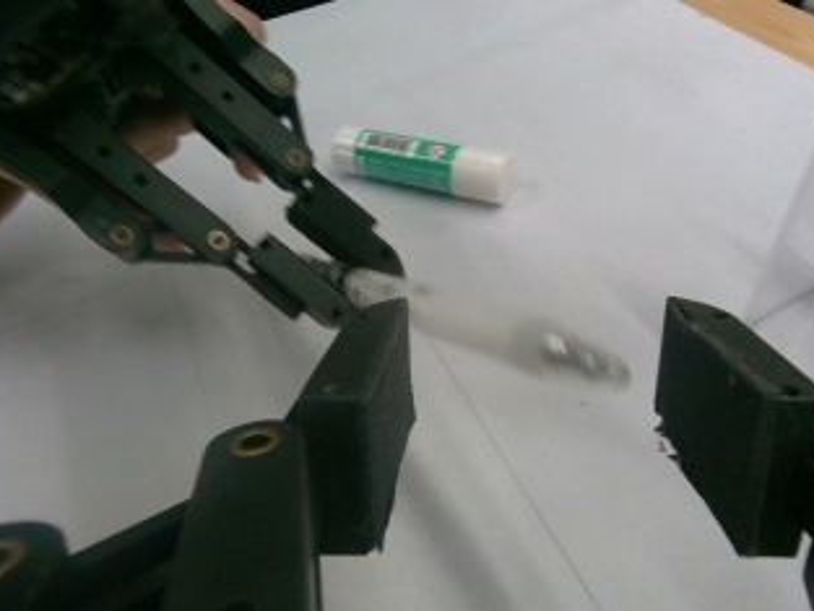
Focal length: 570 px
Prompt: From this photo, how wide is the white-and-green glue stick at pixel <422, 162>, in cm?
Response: 2.5 cm

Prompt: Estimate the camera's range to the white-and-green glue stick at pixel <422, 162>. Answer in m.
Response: 0.283 m

